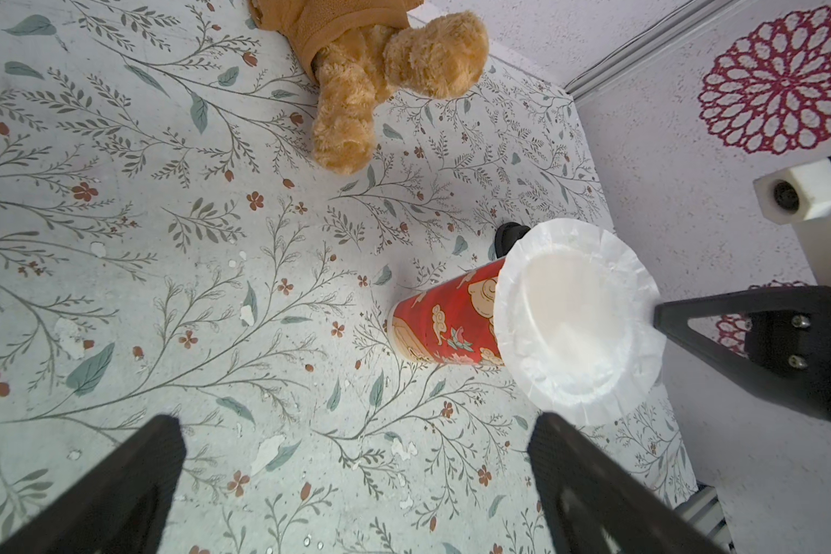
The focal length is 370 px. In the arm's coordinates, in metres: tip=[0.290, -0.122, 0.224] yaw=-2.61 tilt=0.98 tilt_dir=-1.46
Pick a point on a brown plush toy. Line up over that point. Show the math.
Brown plush toy: pixel (338, 7)
Where the gripper would land: (209, 405)
Error right in the image ≈ 0.056 m
Error up in the image ≈ 0.336 m
Image right, in the arm's axes = (cos(yaw), sin(yaw)) = (cos(-2.61), sin(-2.61)) = (-0.862, -0.507)
Image up, in the arm's axes = (-sin(yaw), cos(yaw)) = (0.507, -0.862)
Move = error right × image right + error up × image up = 0.056 × (-0.862, -0.507) + 0.336 × (0.507, -0.862) = (0.122, -0.318) m
Goal = tip + move = (0.290, -0.122) + (0.122, -0.318) = (0.412, -0.440) m
Distance to move = √(0.122² + (-0.318)²) = 0.341 m
Lined up before the move (within 0.02 m)? 0.341 ≥ 0.02, so no
